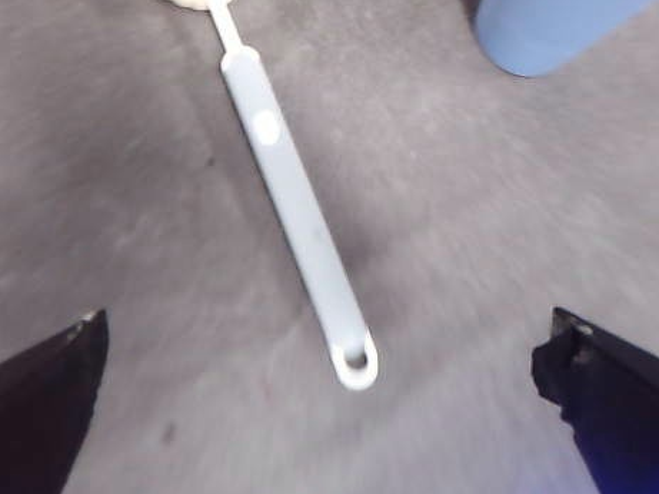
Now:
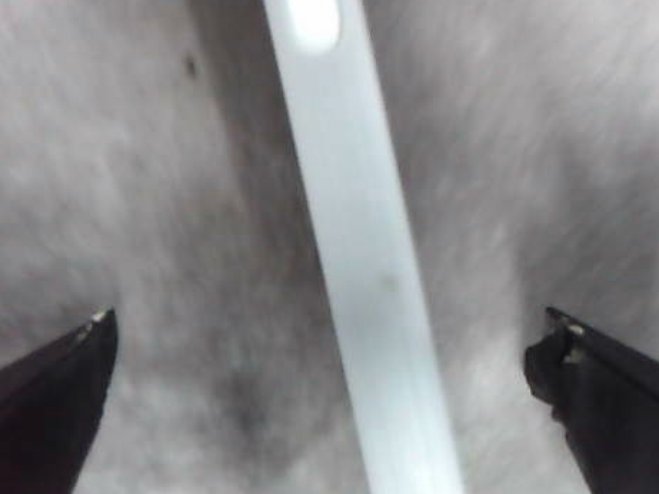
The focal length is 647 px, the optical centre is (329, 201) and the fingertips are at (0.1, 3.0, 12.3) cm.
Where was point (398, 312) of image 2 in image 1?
[324, 251]
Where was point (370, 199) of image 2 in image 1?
[304, 203]
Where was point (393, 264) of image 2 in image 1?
[317, 225]
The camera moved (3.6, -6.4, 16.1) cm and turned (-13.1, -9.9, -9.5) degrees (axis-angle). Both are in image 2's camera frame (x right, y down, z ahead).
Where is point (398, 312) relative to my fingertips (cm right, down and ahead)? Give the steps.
Same point in image 1: (324, 251)
Lens distortion: small
Corrected for the turn = (324, 251) rotated by (13.1, 9.9, 9.5) degrees = (441, 110)
Shift in y = 110 − 312 = -202 px
Pixels from centre = 110 − 201 = -91 px
Depth = (focal length × move down − pixels from centre × move ahead) ÷ shift = (647 × (-6.4) − (-91) × 16.1) ÷ (-202) = (-4140.8 − (-1465.1)) ÷ (-202) = -2675.7 ÷ (-202) = 13.2 cm
Right of the camera = (x − centre x) × depth ÷ focal length = (398 − 329) × 13.2 ÷ 647 = 1.4 cm
Down from the camera = (y − centre y) × depth ÷ focal length = (312 − 201) × 13.2 ÷ 647 = 2.3 cm
Offset = (right, down, depth) − fingertips = (1.4, 2.3, 13.2) − (0.1, 3.0, 12.3) = (1.3, -0.7, 0.9) cm
Is that point where the fingertips would close? maybe
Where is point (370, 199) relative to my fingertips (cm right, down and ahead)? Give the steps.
Same point in image 1: (304, 203)
Lens distortion: small
Corrected for the turn = (304, 203) rotated by (13.1, 9.9, 9.5) degrees = (430, 57)
Shift in y = 57 − 199 = -142 px
Pixels from centre = 57 − 201 = -144 px
Depth = (focal length × move down − pixels from centre × move ahead) ÷ shift = (647 × (-6.4) − (-144) × 16.1) ÷ (-142) = (-4140.8 − (-2318.4)) ÷ (-142) = -1822.4 ÷ (-142) = 12.8 cm
Right of the camera = (x − centre x) × depth ÷ focal length = (370 − 329) × 12.8 ÷ 647 = 0.8 cm
Down from the camera = (y − centre y) × depth ÷ focal length = (199 − 201) × 12.8 ÷ 647 = 0.0 cm
Offset = (right, down, depth) − fingertips = (0.8, 0.0, 12.8) − (0.1, 3.0, 12.3) = (0.7, -3.0, 0.5) cm
Is that point where the fingertips would close? no
